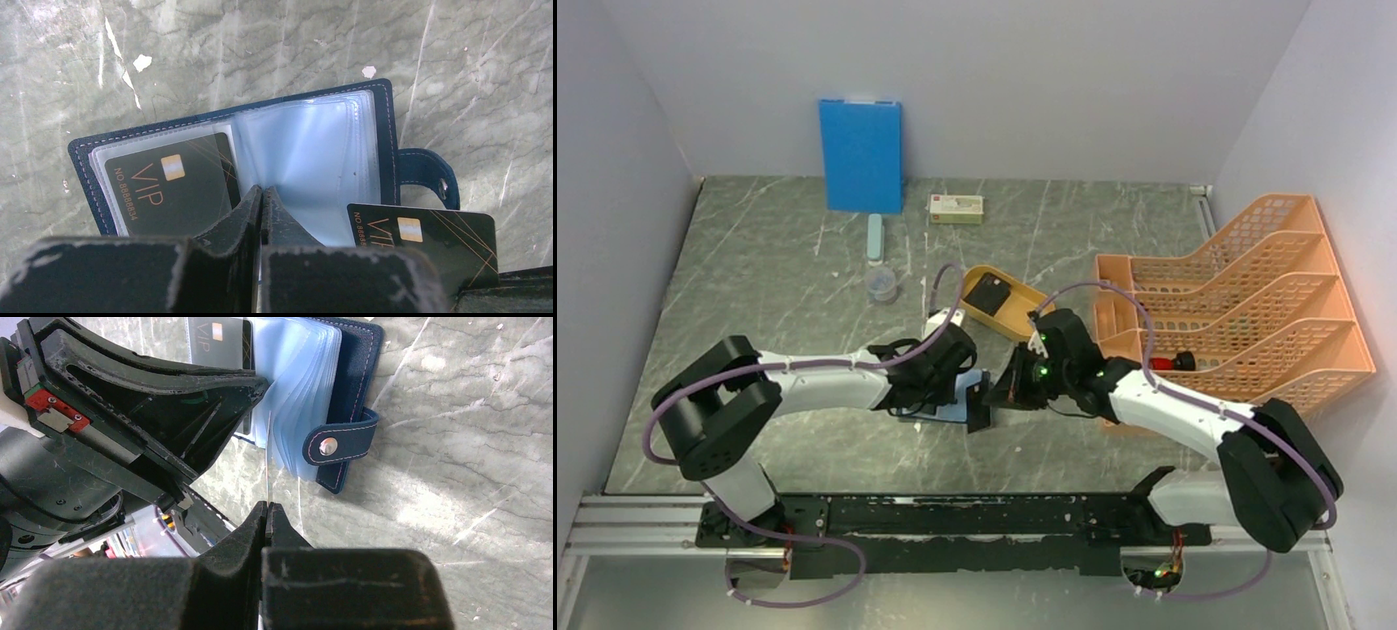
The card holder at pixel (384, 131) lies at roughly 15.1 cm from the camera.
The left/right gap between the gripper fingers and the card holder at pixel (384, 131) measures 6.4 cm to the right.
